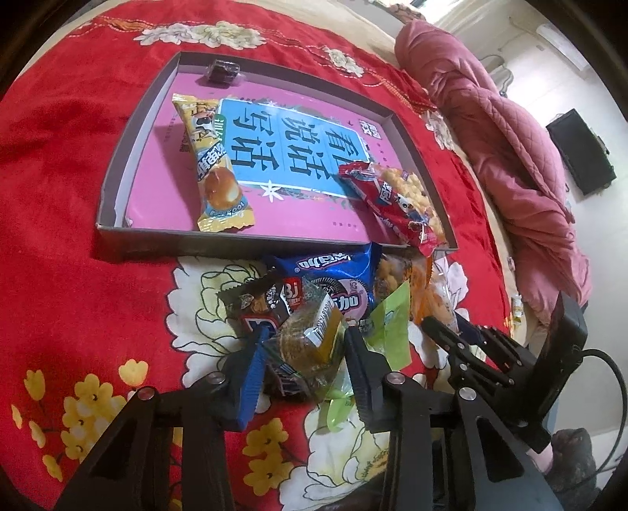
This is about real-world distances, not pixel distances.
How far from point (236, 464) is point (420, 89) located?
67.9 cm

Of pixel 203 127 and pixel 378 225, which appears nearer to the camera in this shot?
pixel 203 127

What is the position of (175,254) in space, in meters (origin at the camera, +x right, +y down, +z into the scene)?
(-0.076, -0.008, 0.122)

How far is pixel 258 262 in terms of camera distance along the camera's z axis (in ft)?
0.486

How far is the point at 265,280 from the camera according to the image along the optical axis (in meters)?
0.134

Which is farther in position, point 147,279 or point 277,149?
point 277,149

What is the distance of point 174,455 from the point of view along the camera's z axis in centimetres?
8.3

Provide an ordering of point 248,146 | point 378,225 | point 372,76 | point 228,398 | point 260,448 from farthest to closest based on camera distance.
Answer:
1. point 372,76
2. point 378,225
3. point 248,146
4. point 260,448
5. point 228,398

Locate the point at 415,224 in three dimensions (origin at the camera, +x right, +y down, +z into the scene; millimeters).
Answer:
(84, -36, 177)

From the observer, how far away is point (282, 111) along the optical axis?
0.702 ft

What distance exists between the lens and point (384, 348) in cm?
15.0

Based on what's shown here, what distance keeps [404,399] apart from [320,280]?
8.4cm

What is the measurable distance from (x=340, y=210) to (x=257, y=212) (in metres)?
0.074

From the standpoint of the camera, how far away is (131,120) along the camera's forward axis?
4.18 inches

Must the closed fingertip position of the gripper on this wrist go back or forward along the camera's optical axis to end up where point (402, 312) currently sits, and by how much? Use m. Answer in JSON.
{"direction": "forward", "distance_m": 0.020}

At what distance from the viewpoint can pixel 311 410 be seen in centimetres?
13.4

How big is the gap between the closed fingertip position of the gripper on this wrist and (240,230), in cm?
7.7

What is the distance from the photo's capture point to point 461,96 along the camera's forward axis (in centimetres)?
48.4

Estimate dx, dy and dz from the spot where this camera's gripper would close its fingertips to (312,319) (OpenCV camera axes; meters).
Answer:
(0.002, -0.012, -0.024)

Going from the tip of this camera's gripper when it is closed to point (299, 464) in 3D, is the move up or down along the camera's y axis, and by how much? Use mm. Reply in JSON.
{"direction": "down", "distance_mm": 82}

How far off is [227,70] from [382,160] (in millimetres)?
208

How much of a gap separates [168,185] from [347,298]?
138mm

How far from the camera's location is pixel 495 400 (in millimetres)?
120

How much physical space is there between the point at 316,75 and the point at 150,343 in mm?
369

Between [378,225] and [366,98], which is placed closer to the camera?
[378,225]

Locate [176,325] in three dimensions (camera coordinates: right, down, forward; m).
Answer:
(-0.072, 0.031, 0.116)

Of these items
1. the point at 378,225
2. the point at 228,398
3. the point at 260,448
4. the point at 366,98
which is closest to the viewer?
the point at 228,398
